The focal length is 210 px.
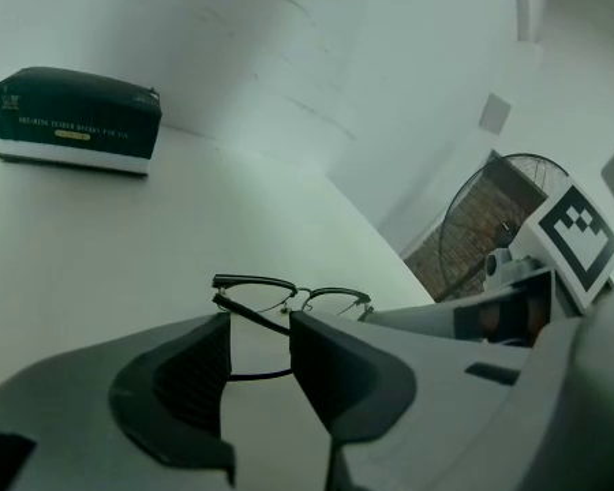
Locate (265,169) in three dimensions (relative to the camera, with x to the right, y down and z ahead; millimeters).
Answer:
(-78, -147, 375)

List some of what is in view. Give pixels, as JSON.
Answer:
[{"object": "glasses", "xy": [288, 296]}]

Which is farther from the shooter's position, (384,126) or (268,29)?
(384,126)

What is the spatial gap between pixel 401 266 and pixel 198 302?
43.8cm

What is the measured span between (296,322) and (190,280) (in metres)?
0.095

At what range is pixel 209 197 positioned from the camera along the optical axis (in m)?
0.221

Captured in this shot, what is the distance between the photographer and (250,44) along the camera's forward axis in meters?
0.231

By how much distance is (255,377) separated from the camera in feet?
0.436

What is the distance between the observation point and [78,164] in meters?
0.107

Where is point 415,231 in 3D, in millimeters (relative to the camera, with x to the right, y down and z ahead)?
(756, -83, 1410)

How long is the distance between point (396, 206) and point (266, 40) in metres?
1.092

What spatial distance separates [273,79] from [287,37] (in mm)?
81

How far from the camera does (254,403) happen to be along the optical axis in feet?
0.394

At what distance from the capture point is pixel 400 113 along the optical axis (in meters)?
0.571

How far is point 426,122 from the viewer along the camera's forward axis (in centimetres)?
68.6

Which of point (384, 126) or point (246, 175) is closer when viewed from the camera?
point (246, 175)

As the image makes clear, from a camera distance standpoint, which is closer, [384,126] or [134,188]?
[134,188]

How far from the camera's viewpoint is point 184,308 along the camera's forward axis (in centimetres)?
12.9
